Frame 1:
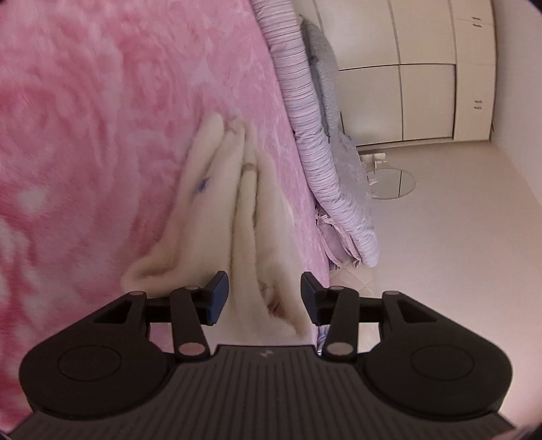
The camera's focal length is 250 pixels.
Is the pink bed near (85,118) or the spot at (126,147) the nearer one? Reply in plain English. Between the pink bed near (85,118) and the spot at (126,147), the one closer to the camera is the pink bed near (85,118).
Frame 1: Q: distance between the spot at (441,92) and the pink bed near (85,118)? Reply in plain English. The real-world distance between the spot at (441,92) and the pink bed near (85,118) is approximately 258.1 cm.
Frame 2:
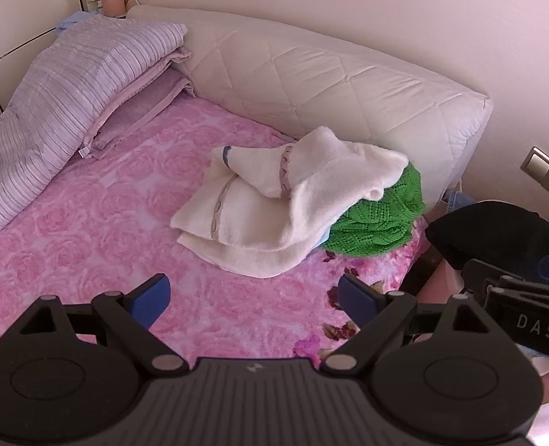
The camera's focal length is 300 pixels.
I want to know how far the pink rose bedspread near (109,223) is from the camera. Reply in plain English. The picture puts the pink rose bedspread near (109,223) at a depth of 64.2 cm.
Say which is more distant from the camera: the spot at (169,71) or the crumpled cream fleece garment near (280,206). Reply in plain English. Measured from the camera, the farther of the spot at (169,71) and the crumpled cream fleece garment near (280,206) is the spot at (169,71).
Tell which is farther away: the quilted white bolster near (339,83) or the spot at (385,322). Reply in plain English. Between the quilted white bolster near (339,83) and the spot at (385,322), the object deeper in the scene is the quilted white bolster near (339,83).
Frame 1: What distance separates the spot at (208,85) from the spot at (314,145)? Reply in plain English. A string stretched from the spot at (208,85) to the spot at (314,145) would measure 61.9 cm.
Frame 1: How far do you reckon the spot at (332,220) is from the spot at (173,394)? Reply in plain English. In the real scene, the spot at (332,220) and the spot at (173,394) are separated by 111.6 cm, point to point.
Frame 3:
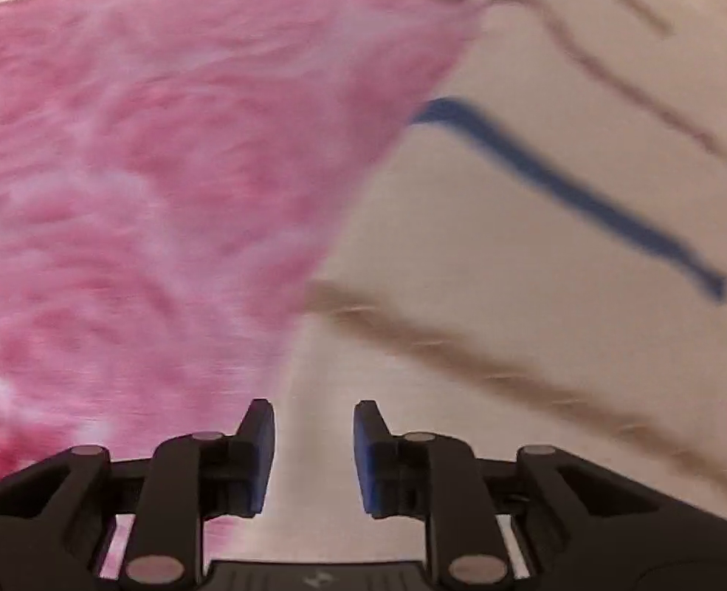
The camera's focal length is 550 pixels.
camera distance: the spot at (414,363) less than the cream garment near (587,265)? Yes.
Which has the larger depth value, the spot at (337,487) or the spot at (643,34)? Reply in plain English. Between the spot at (337,487) and the spot at (643,34), the greater distance from the camera belongs to the spot at (643,34).
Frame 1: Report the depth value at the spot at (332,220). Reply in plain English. The camera sees the spot at (332,220) at a depth of 111.1 cm.
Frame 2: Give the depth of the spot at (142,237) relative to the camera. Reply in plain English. The depth of the spot at (142,237) is 64.5 cm.
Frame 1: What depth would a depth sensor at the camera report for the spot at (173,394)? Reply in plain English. Along the camera's viewing axis, the spot at (173,394) is 4.2 cm out.
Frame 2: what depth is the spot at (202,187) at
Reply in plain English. The spot at (202,187) sits 67.7 cm from the camera.
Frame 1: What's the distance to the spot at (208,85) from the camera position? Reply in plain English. The spot at (208,85) sits 28.4 cm from the camera.
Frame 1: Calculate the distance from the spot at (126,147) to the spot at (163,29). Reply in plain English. Measured in 3D, the distance from the spot at (126,147) to the spot at (163,29) is 14.5 cm.
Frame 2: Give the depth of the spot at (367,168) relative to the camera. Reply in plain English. The z-distance from the camera to the spot at (367,168) is 48.9 cm.
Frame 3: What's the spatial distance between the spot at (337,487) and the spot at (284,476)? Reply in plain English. The vector from the spot at (337,487) to the spot at (284,476) has a length of 2.1 cm.
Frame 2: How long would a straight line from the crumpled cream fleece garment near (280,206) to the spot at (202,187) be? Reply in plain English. Measured point to point, the crumpled cream fleece garment near (280,206) and the spot at (202,187) are 23.9 cm apart.
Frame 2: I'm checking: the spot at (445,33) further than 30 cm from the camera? Yes.
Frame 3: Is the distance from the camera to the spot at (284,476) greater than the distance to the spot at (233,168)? No.
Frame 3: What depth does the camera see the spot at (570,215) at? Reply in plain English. Along the camera's viewing axis, the spot at (570,215) is 27.1 cm out.
